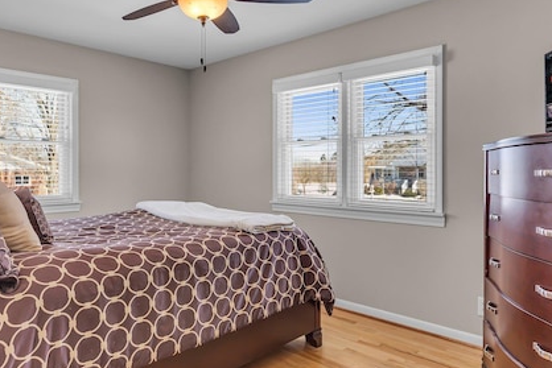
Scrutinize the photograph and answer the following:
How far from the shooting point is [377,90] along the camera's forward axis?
354 cm

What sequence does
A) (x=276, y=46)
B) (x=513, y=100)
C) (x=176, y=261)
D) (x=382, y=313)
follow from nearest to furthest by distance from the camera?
(x=176, y=261)
(x=513, y=100)
(x=382, y=313)
(x=276, y=46)

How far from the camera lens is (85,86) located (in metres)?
4.08

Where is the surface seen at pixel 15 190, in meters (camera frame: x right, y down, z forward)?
(-1.36, 0.03, 2.07)

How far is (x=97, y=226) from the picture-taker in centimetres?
270

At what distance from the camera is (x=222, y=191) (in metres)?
4.80

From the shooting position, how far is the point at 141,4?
10.0ft

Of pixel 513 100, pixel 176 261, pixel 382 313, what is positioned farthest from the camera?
pixel 382 313

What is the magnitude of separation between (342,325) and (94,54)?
11.6ft

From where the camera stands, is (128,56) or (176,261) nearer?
(176,261)

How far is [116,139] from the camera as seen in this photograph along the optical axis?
172 inches

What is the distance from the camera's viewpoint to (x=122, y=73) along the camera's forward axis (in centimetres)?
440

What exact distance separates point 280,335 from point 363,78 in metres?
2.19

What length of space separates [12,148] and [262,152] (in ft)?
7.83

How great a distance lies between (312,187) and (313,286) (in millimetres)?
1399

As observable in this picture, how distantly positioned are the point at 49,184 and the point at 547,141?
3953 mm

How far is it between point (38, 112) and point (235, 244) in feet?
8.78

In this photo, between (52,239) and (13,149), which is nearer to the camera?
(52,239)

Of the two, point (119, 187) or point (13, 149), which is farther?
point (119, 187)

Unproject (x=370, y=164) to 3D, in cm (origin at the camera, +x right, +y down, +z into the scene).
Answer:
(80, -17, 361)

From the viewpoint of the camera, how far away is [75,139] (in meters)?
4.01

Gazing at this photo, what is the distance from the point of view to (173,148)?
4.97 meters

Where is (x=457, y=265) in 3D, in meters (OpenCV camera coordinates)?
(1.31, 0.59, 3.13)
